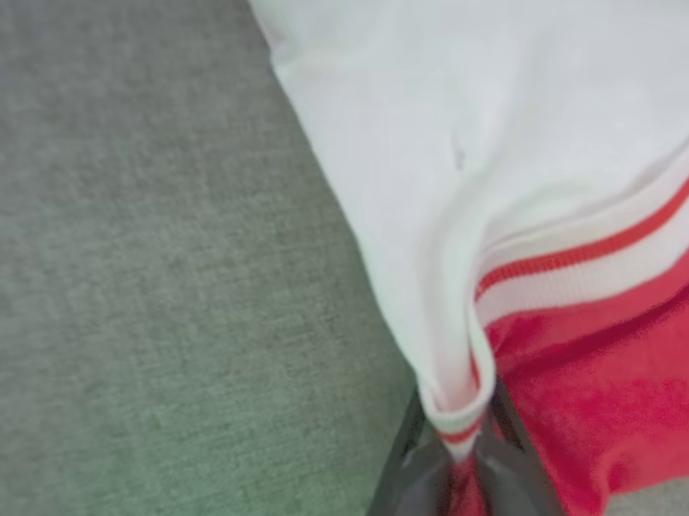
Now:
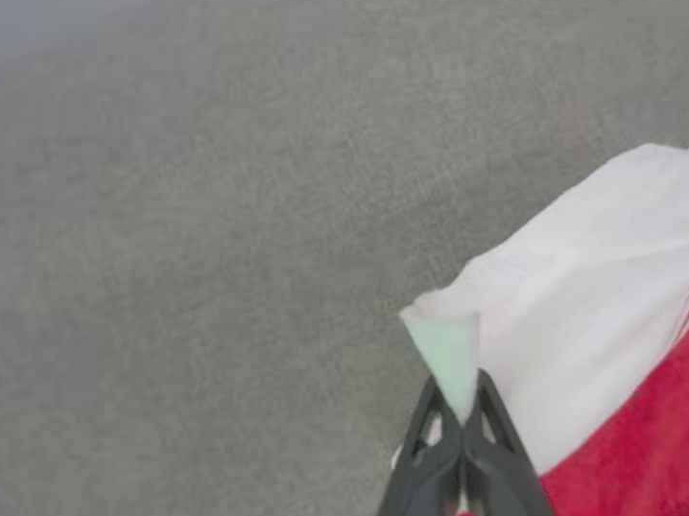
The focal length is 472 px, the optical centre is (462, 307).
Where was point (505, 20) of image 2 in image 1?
out of view
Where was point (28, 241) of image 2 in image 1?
out of view
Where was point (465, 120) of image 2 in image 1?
out of view
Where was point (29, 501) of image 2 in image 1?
out of view
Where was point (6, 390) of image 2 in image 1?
out of view
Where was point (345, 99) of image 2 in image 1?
out of view
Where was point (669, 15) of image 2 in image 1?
out of view
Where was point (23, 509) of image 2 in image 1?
out of view
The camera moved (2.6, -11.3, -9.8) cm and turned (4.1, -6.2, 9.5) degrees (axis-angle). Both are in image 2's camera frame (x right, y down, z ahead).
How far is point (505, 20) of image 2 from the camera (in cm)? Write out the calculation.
In image 1: out of view, so can't triangulate
Depth: about 22.7 cm
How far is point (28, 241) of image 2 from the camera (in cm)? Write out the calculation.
In image 1: out of view, so can't triangulate
Depth: about 21.4 cm
